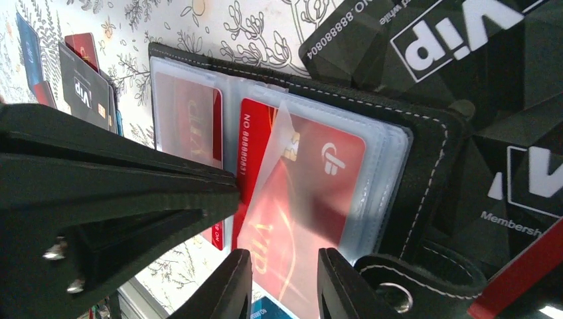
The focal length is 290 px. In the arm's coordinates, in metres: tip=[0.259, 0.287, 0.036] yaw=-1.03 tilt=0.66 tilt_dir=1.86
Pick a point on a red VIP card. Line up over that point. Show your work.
Red VIP card: pixel (294, 222)
Spot straight below the gripper: (314, 242)
Gap right in the picture ≈ -0.009 m
Gap up in the picture ≈ 0.006 m
Picture right, in the arm's axes = (cos(yaw), sin(yaw)) = (cos(-1.03), sin(-1.03)) = (0.515, -0.857)
Picture up, in the arm's axes = (-sin(yaw), cos(yaw)) = (0.857, 0.515)
Move = gap right × picture right + gap up × picture up = -0.009 × (0.515, -0.857) + 0.006 × (0.857, 0.515) = (0.001, 0.011) m
New position = tip + move = (0.259, 0.287) + (0.001, 0.011) = (0.260, 0.298) m
Distance to move = √(0.001² + 0.011²) = 0.011 m
Lined up already (within 0.02 m)? 0.011 < 0.02, so yes
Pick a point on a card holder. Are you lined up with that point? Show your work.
Card holder: pixel (437, 125)
Spot straight below the gripper: (314, 242)
Gap right in the picture ≈ 0.035 m
Gap up in the picture ≈ 0.047 m
Picture right, in the arm's axes = (cos(yaw), sin(yaw)) = (cos(-1.03), sin(-1.03)) = (0.515, -0.857)
Picture up, in the arm's axes = (-sin(yaw), cos(yaw)) = (0.857, 0.515)
Move = gap right × picture right + gap up × picture up = 0.035 × (0.515, -0.857) + 0.047 × (0.857, 0.515) = (0.058, -0.006) m
New position = tip + move = (0.259, 0.287) + (0.058, -0.006) = (0.317, 0.281) m
Distance to move = √(0.058² + (-0.006)²) = 0.058 m
Lined up (within 0.02 m)? 0.058 ≥ 0.02, so no
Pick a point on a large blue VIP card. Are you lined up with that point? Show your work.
Large blue VIP card: pixel (28, 34)
Spot straight below the gripper: (314, 242)
Gap right in the picture ≈ -0.340 m
Gap up in the picture ≈ 0.105 m
Picture right, in the arm's axes = (cos(yaw), sin(yaw)) = (cos(-1.03), sin(-1.03)) = (0.515, -0.857)
Picture up, in the arm's axes = (-sin(yaw), cos(yaw)) = (0.857, 0.515)
Move = gap right × picture right + gap up × picture up = -0.340 × (0.515, -0.857) + 0.105 × (0.857, 0.515) = (-0.085, 0.345) m
New position = tip + move = (0.259, 0.287) + (-0.085, 0.345) = (0.174, 0.632) m
Distance to move = √((-0.085)² + 0.345²) = 0.355 m
Lined up (within 0.02 m)? 0.355 ≥ 0.02, so no
